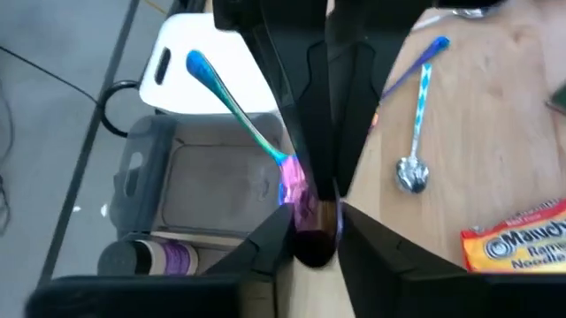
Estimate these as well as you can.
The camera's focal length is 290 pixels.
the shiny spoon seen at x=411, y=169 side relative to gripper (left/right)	Right.
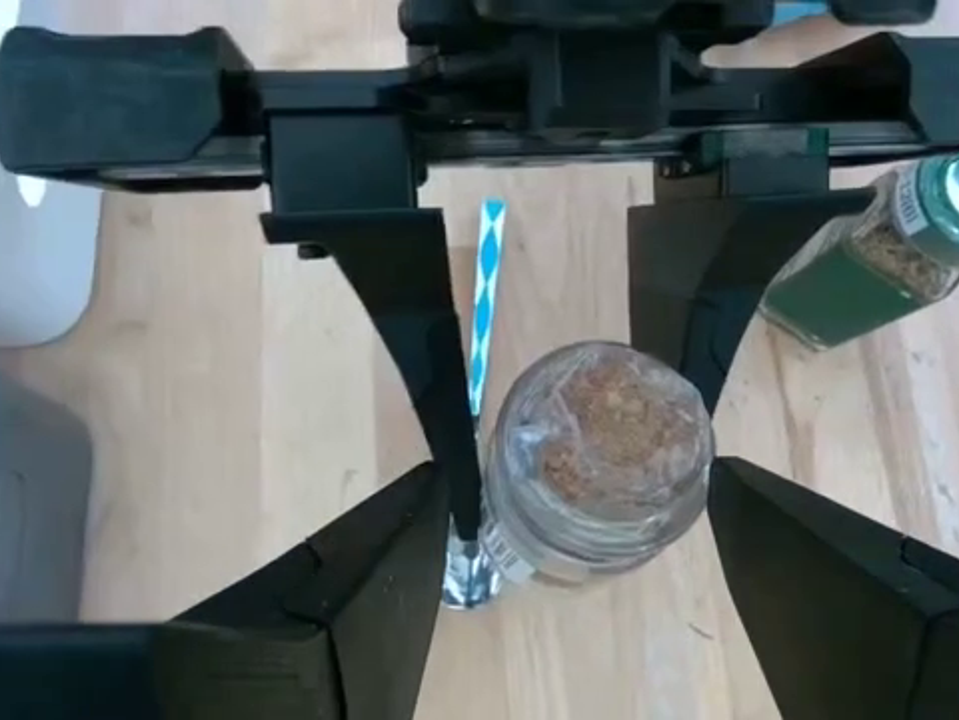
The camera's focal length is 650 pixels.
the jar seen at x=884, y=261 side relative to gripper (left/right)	Right.
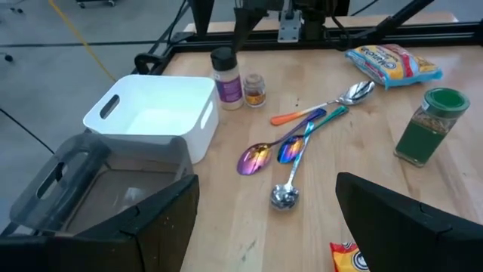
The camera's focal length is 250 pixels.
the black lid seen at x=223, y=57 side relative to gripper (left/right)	Left.
